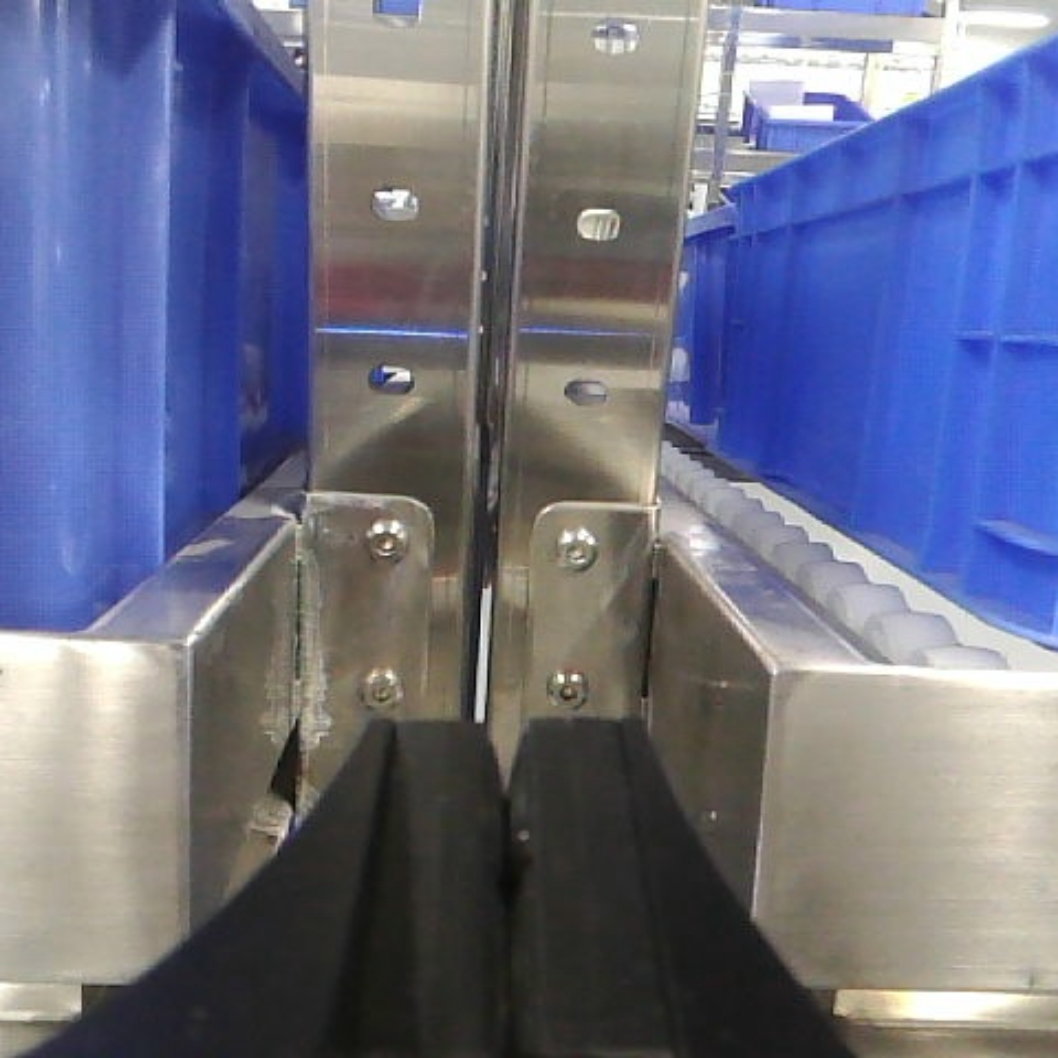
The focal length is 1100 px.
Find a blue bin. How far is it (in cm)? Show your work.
Position in the image: (975, 351)
Endpoints: (967, 82), (967, 602)
Size in pixels = 602 − 82 = 520 px
Real size ≈ 15.7 cm
Distance = focal length × real size / size in pixels = 1100 × 15.7 / 520 = 33.2 cm
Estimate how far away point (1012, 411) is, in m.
0.308
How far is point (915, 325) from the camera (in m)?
0.373
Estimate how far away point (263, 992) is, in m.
0.067
